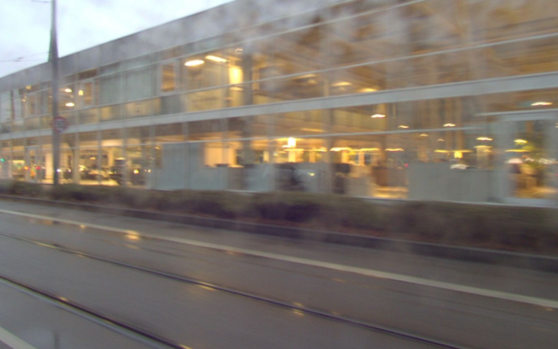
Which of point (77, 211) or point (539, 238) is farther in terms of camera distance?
point (77, 211)

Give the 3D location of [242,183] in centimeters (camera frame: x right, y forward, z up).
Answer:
(-136, 1672, -32)

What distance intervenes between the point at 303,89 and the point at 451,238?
70.6 feet

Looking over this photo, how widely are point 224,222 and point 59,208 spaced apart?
7.23 meters

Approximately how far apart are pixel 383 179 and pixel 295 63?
28.6 feet

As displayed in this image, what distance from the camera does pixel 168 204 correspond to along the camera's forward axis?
460 inches

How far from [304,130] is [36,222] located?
496 inches

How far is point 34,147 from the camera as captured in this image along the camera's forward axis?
28.4m

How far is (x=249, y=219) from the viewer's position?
33.1 feet

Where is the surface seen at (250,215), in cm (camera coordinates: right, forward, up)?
(-66, 1042, -91)

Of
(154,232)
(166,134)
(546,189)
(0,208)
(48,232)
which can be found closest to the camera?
(48,232)

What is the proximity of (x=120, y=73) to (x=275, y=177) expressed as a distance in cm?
1041

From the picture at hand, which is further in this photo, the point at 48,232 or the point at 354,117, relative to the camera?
the point at 354,117

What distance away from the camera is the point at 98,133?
2182 centimetres

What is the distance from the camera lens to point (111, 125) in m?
21.1

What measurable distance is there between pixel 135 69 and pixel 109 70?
2.24 meters

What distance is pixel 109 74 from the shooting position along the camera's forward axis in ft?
70.8

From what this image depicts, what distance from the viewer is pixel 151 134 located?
1926cm

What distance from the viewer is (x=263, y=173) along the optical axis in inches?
632

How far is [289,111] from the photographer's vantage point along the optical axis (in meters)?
15.0

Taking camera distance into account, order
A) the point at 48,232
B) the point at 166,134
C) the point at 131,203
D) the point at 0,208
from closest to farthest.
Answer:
the point at 48,232 < the point at 131,203 < the point at 0,208 < the point at 166,134

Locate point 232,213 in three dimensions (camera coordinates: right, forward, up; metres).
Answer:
(-1.07, 10.34, -0.87)

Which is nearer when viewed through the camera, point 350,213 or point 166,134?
point 350,213
